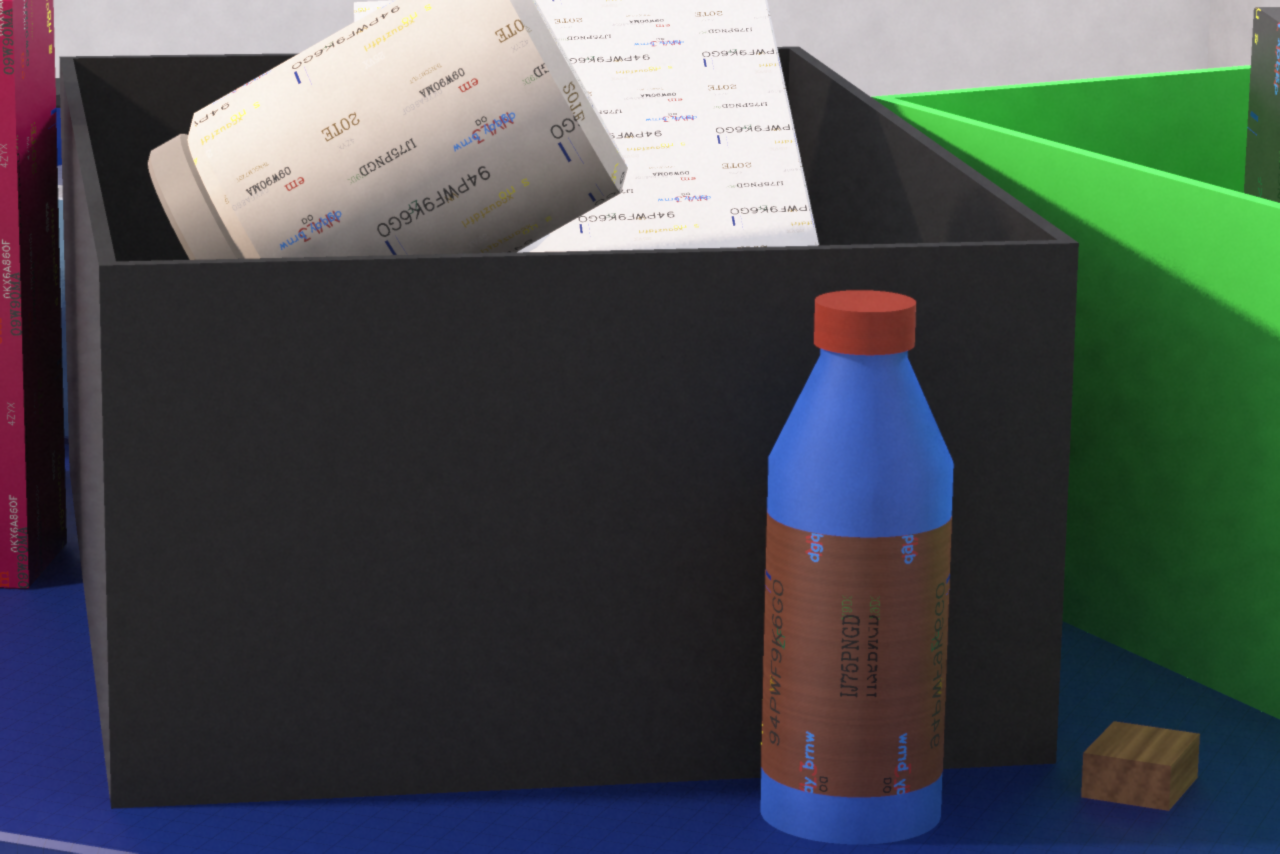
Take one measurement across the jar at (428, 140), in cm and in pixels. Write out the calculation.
Physical span ≈ 12.4 cm
Endpoints: (220, 258), (570, 61)
Span in pixels = √((570 − 220)² + (258 − 61)²) = 402 px
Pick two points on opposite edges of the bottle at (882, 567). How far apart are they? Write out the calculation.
Physical span ≈ 5.5 cm
Endpoints: (766, 564), (949, 569)
Span in pixels = √((949 − 766)² + (569 − 564)²) = 183 px
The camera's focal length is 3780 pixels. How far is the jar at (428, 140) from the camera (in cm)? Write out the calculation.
Depth = focal length × physical span ÷ span in pixels = 3780 × 12.4 ÷ 402 = 116.6 cm
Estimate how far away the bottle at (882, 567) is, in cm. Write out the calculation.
Depth = focal length × physical span ÷ span in pixels = 3780 × 5.5 ÷ 183 = 113.6 cm
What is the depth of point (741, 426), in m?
1.162
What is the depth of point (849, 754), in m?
1.129
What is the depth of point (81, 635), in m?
1.325
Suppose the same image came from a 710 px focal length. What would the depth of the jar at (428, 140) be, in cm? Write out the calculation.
Depth = focal length × physical span ÷ span in pixels = 710 × 12.4 ÷ 402 = 21.9 cm
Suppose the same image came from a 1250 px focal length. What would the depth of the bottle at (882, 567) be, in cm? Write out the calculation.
Depth = focal length × physical span ÷ span in pixels = 1250 × 5.5 ÷ 183 = 37.6 cm
